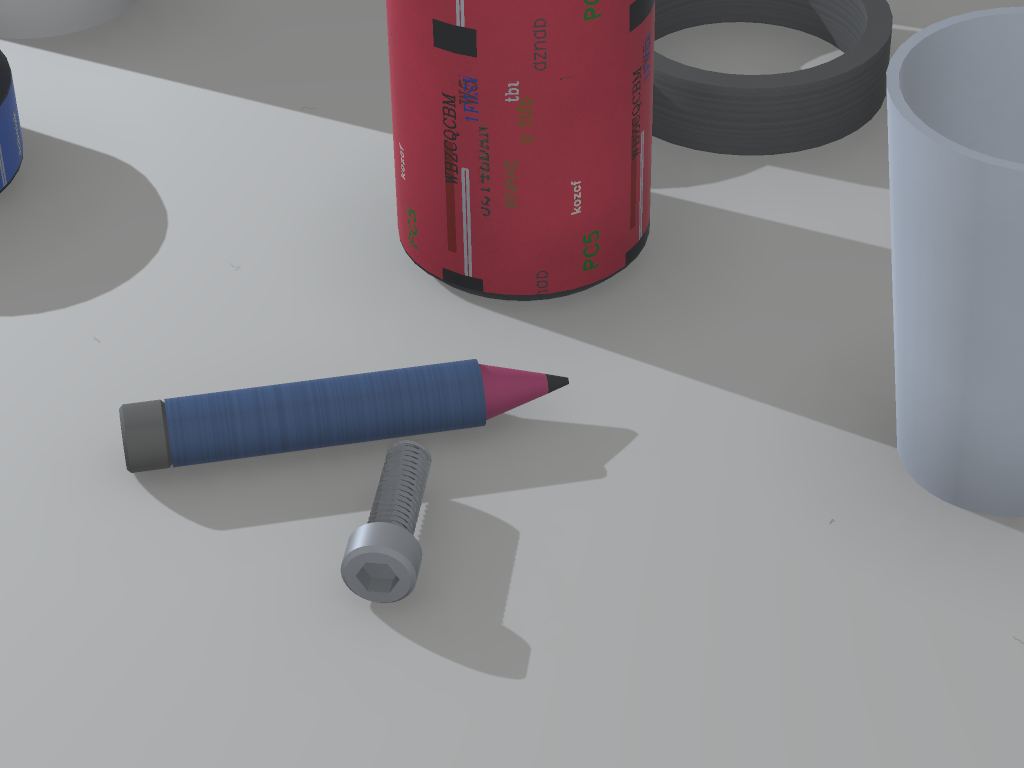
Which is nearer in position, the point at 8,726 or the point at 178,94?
the point at 8,726

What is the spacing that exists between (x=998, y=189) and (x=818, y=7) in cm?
26.8

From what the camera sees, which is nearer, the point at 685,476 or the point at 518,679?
the point at 518,679

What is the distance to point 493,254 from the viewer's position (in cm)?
66.9

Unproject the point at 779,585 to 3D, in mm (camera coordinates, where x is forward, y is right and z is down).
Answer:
(587, 65, 49)

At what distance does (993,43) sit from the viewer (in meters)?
0.591

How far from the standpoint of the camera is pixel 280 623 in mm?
579

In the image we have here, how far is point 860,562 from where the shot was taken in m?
0.593

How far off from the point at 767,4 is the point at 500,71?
19.7cm

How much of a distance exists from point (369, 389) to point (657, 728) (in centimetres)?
12.8

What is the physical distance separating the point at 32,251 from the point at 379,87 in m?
0.134

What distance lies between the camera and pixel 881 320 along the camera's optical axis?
0.673 m

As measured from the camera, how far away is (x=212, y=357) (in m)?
0.664

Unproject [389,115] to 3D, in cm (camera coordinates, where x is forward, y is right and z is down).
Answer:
(76.4, -3.9, -8.5)

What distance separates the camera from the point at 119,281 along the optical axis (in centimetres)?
69.3

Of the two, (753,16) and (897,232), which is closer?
(897,232)

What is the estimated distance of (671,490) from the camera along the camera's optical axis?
616 mm
